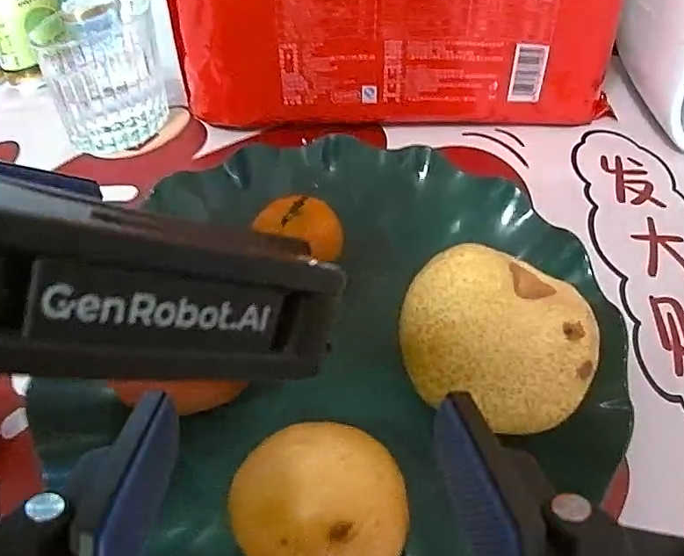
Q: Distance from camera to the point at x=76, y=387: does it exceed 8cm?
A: Yes
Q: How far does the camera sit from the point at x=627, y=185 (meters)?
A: It's about 0.298m away.
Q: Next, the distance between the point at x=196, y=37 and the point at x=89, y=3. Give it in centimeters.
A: Looks like 16.8cm.
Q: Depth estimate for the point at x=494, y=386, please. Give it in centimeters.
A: The depth is 15.9cm.
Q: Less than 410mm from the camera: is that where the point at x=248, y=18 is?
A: Yes
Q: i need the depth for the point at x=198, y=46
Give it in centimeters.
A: Estimated at 28.6cm.
